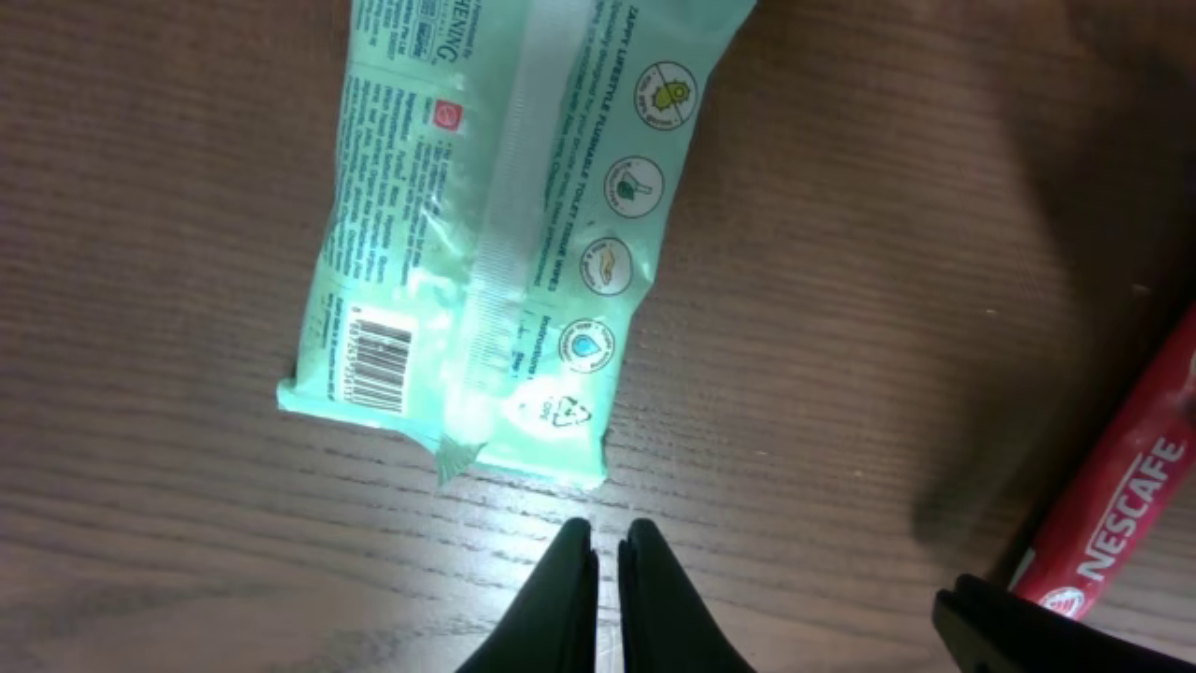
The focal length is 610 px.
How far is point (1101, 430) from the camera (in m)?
0.183
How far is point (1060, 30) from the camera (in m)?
0.150
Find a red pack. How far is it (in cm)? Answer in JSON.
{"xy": [1140, 460], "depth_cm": 17.1}
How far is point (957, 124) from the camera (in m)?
0.155
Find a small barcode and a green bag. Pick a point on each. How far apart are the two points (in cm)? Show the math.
Small barcode: pixel (376, 343), depth: about 13.8 cm
Green bag: pixel (520, 101), depth: about 12.2 cm
Gap in the image plane: about 6.0 cm
Depth gap = 13.8 - 12.2 = 1.6 cm
Total distance = sqrt(gap in the image plane^2 + depth gap^2) = sqrt(6.0^2 + 1.6^2) = 6.2 cm
